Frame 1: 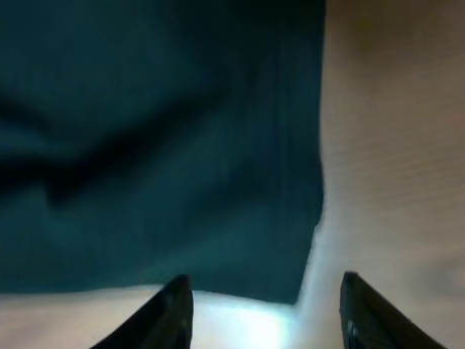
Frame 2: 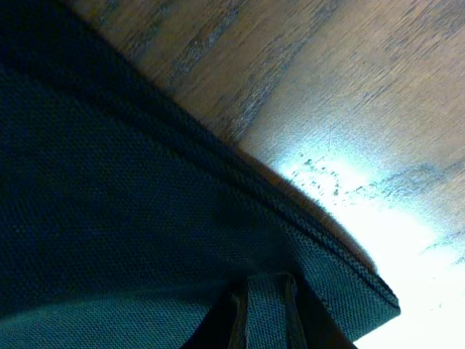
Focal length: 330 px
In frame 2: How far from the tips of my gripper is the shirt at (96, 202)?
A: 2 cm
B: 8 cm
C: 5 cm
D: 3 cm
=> C
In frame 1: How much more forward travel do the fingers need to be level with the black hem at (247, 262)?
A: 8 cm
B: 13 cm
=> A
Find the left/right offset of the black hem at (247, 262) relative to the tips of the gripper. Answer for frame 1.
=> 1 cm left
